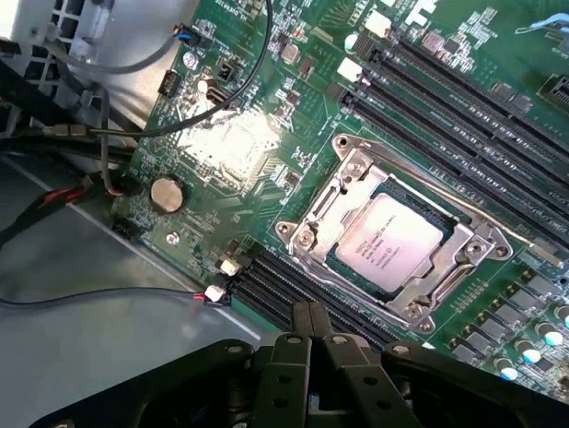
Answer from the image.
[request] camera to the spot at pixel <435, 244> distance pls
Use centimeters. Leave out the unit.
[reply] 17.6
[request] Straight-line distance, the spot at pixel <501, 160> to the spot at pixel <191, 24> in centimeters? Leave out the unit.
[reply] 16.1
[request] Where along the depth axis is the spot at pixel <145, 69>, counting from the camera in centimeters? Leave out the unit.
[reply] 20.6
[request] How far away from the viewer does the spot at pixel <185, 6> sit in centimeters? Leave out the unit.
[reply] 19.1
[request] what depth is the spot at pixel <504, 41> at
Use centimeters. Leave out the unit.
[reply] 15.2
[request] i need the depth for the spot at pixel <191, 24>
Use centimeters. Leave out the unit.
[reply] 18.0
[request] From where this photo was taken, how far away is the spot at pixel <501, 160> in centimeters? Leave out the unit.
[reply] 16.3
